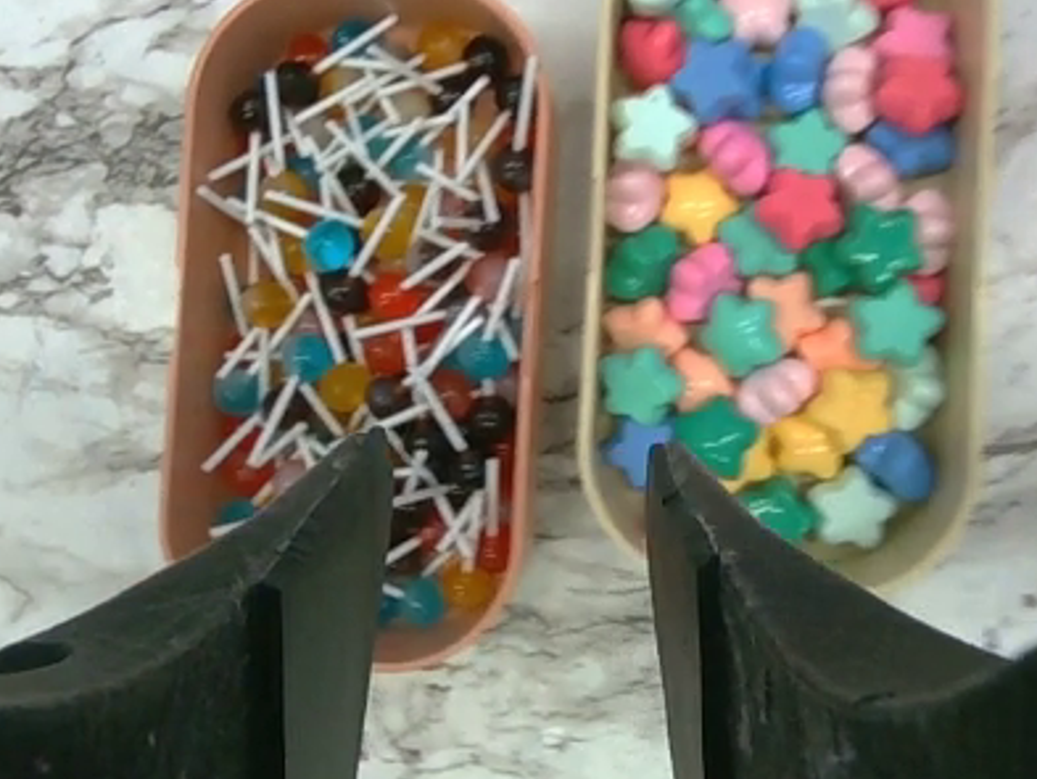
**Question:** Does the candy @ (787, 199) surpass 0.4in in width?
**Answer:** yep

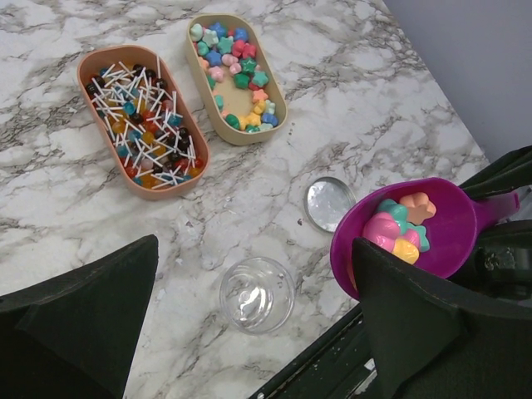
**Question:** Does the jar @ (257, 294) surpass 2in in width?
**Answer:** yep

